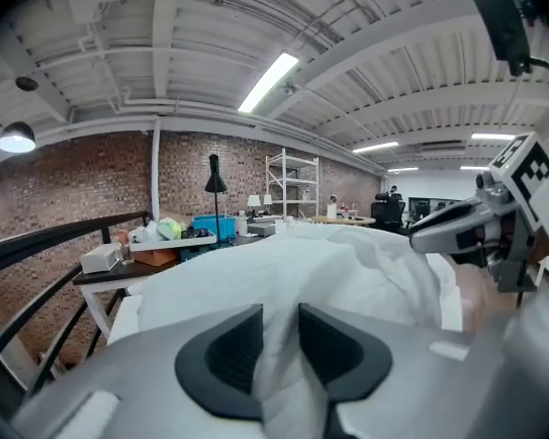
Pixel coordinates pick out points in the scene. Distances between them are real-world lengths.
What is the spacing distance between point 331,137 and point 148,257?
15.845ft

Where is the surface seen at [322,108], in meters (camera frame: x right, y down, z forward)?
(0.971, -2.317, 2.750)

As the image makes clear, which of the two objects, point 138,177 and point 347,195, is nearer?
point 138,177

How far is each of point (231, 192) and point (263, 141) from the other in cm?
136.1

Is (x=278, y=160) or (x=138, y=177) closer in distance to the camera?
(x=138, y=177)

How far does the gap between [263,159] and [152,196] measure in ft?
7.38

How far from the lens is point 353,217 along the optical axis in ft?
6.83

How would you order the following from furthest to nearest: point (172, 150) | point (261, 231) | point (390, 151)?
point (390, 151) → point (172, 150) → point (261, 231)

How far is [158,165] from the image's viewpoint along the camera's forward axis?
7.132 ft

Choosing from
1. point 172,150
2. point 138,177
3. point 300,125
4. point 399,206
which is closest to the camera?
point 138,177

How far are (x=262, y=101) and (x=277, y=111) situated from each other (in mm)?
477

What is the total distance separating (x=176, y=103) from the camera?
177.2 centimetres

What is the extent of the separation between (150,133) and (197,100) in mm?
1012

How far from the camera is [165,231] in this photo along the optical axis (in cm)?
59.4

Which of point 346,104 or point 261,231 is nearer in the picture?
point 261,231

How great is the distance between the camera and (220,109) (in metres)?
2.17

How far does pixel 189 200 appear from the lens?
2497 millimetres

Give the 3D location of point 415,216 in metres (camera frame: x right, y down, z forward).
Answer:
(5.263, -0.177, 4.540)

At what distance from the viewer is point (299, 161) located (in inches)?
115.66

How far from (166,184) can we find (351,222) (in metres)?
2.94

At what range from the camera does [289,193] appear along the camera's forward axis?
3649 mm

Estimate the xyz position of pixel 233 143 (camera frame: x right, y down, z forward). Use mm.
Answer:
(-819, -1524, 2841)

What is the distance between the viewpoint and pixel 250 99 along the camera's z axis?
67.79 inches
